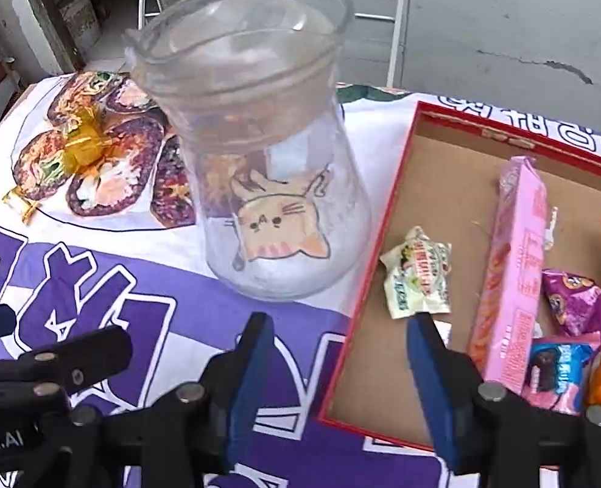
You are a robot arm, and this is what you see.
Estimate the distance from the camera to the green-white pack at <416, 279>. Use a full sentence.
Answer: From the lens, the green-white pack at <416, 279> is about 0.250 m away.
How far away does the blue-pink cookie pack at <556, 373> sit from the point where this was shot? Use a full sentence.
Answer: The camera is separated from the blue-pink cookie pack at <556, 373> by 0.194 m.
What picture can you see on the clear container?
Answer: It has a picture of an upside-down cartoon cat face on it.
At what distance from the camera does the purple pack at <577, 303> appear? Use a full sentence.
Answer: Along the camera's viewing axis, the purple pack at <577, 303> is 0.222 m out.
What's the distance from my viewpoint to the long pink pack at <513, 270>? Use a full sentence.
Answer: The long pink pack at <513, 270> lies at roughly 0.230 m from the camera.
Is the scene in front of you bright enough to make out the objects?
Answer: Yes, the scene is well lit and the main objects are easy to make out.
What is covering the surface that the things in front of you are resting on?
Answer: They are resting on a printed cloth that is mostly purple and white.
